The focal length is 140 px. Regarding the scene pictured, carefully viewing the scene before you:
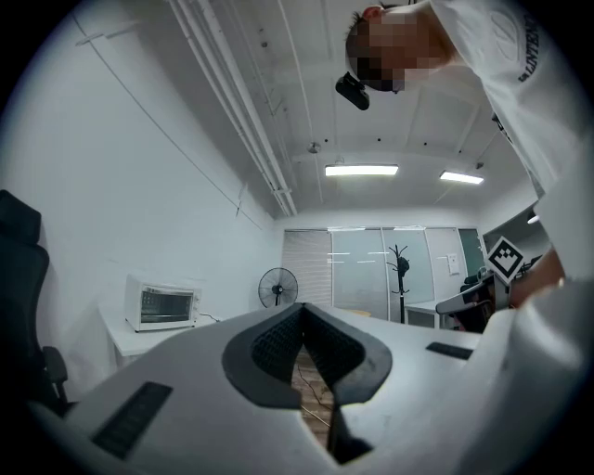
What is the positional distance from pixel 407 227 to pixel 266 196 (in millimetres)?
3174

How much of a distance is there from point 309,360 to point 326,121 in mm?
3841

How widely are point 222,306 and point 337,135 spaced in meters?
3.306

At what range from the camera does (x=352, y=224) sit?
2.888 m

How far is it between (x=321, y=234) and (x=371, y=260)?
1154 mm

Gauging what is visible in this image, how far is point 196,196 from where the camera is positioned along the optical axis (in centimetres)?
120.4

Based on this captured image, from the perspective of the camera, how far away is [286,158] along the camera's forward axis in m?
2.302

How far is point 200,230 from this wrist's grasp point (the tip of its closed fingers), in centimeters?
155.8

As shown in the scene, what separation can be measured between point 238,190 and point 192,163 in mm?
864

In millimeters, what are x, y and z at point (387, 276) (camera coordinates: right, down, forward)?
(1705, 787, 2403)

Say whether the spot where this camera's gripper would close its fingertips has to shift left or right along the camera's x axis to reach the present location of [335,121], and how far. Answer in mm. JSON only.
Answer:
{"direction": "right", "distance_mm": 623}

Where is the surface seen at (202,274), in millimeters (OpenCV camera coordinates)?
(-1009, 395, 1271)

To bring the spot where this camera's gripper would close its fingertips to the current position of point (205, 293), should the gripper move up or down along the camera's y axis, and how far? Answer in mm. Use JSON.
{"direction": "down", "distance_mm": 560}

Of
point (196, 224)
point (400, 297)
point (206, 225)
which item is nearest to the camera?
point (196, 224)

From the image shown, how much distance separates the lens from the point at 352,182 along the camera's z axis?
318.8cm

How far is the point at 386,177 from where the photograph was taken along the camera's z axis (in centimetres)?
289.8

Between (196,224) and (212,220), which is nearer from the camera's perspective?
(196,224)

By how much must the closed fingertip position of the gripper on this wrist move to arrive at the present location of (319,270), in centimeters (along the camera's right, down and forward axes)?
(39.3, 61.9, 259.3)

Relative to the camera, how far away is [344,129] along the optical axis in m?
2.121

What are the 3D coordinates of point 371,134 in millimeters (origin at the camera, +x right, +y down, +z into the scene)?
(1349, -1918, 2105)

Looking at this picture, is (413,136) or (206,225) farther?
(413,136)

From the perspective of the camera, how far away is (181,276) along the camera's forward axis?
102.1cm

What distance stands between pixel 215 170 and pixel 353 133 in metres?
2.406

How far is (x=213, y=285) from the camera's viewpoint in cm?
140.9

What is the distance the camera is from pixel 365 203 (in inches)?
118.16

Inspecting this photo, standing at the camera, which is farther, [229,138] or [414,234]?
[414,234]

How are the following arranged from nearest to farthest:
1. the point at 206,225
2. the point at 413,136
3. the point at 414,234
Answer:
the point at 206,225 < the point at 413,136 < the point at 414,234
